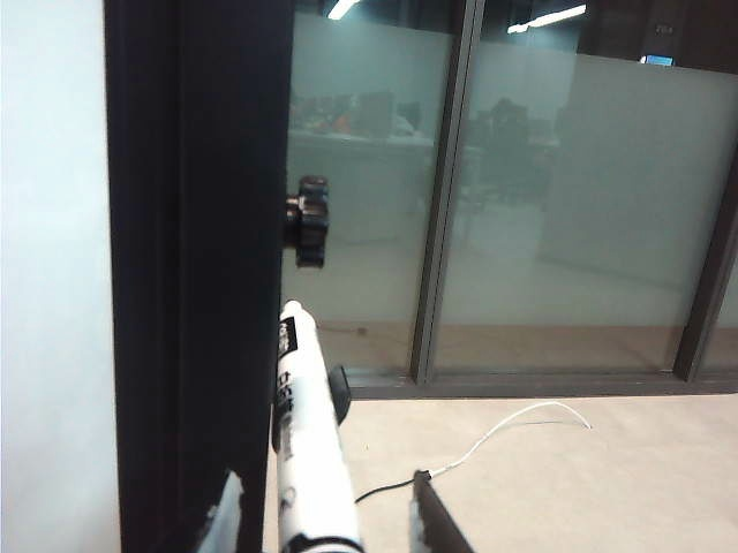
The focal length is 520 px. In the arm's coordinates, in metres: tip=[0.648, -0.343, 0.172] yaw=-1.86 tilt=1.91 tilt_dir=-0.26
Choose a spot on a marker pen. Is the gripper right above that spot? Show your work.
Marker pen: pixel (308, 461)
Going straight down, the gripper lands at: (324, 501)
Offset right in the picture ≈ -0.005 m
Offset up in the picture ≈ 0.012 m
Picture right, in the arm's axes = (cos(yaw), sin(yaw)) = (cos(-1.86), sin(-1.86)) = (-0.285, -0.958)
Picture up, in the arm's axes = (-sin(yaw), cos(yaw)) = (0.958, -0.285)
Move = offset right · picture right + offset up · picture up = -0.005 · (-0.285, -0.958) + 0.012 · (0.958, -0.285) = (0.013, 0.001) m
Target = tip + move = (0.648, -0.343) + (0.013, 0.001) = (0.661, -0.342) m
Distance to move = √(0.013² + 0.001²) = 0.013 m
Lined up (within 0.02 m)? 0.013 < 0.02, so yes
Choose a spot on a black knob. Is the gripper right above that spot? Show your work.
Black knob: pixel (308, 218)
Going straight down, the gripper lands at: (324, 501)
Offset right in the picture ≈ -0.010 m
Offset up in the picture ≈ 0.031 m
Picture right, in the arm's axes = (cos(yaw), sin(yaw)) = (cos(-1.86), sin(-1.86)) = (-0.285, -0.958)
Picture up, in the arm's axes = (-sin(yaw), cos(yaw)) = (0.958, -0.285)
Move = offset right · picture right + offset up · picture up = -0.010 · (-0.285, -0.958) + 0.031 · (0.958, -0.285) = (0.033, 0.001) m
Target = tip + move = (0.648, -0.343) + (0.033, 0.001) = (0.681, -0.342) m
Distance to move = √(0.033² + 0.001²) = 0.033 m
Lined up (within 0.02 m)? 0.033 ≥ 0.02, so no
